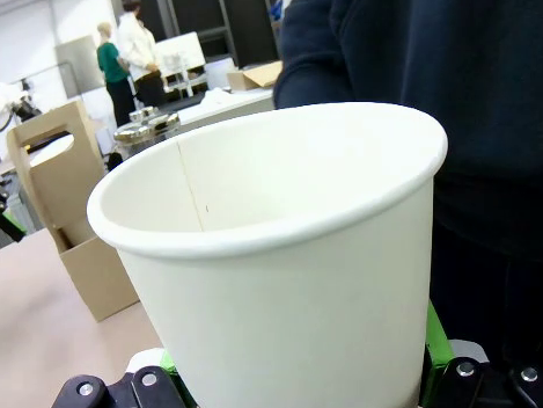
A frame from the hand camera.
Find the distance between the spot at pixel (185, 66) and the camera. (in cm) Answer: About 481.9 cm
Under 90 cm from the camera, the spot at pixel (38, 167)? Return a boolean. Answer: True
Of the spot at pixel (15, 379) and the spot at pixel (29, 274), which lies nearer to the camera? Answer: The spot at pixel (15, 379)
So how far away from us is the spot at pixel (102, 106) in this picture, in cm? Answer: About 565.1 cm
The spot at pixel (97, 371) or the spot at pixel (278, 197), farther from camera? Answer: The spot at pixel (97, 371)
